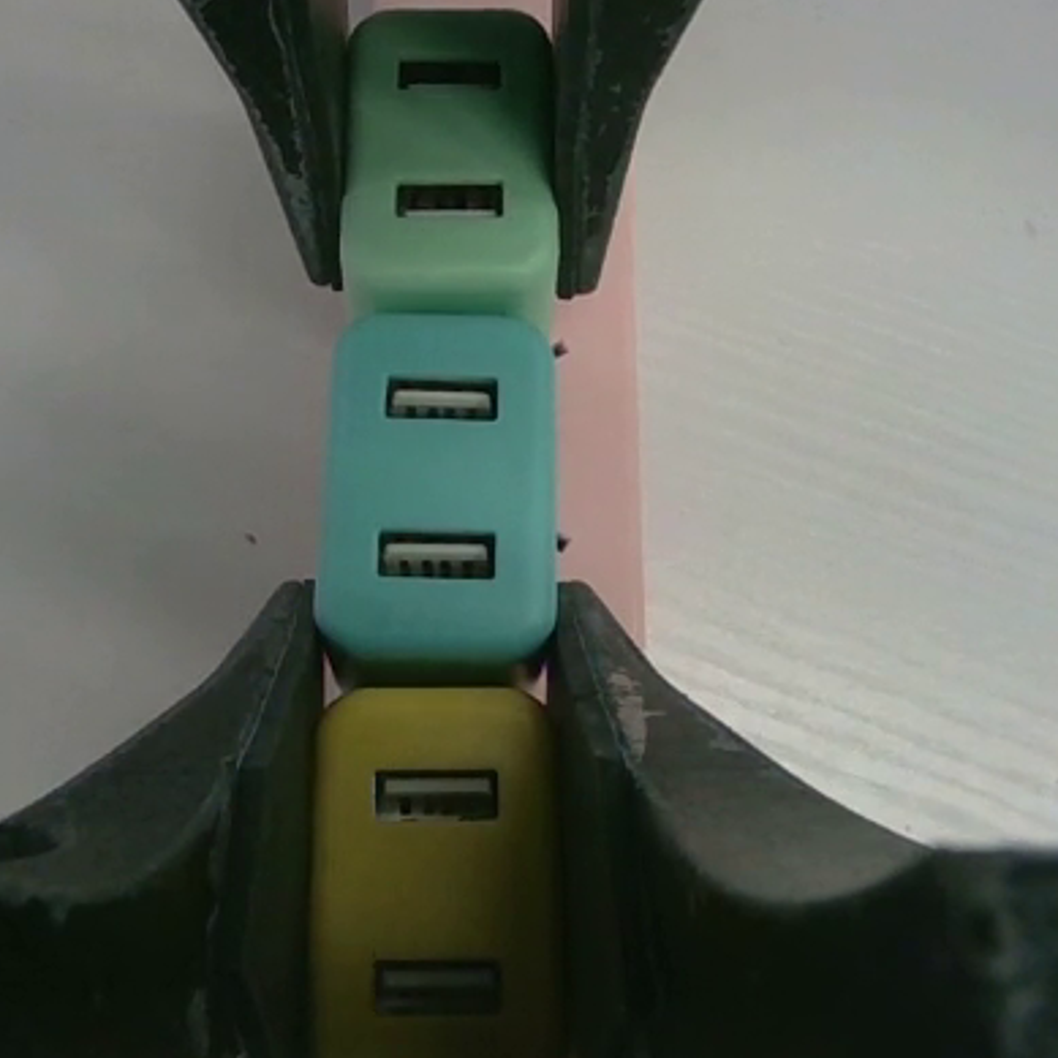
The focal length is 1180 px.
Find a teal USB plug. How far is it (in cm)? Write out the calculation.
Position in the image: (436, 577)
Endpoints: (436, 316), (436, 681)
Size in pixels = 681 − 316 = 365 px
True size ≈ 4.1 cm
Distance = focal length × true size ÷ size in pixels = 1180 × 4.1 ÷ 365 = 13.3 cm
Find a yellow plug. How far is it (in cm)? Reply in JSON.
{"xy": [436, 844], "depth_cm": 11.4}
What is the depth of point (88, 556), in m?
0.20
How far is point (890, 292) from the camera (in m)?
0.22
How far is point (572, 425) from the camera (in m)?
0.18
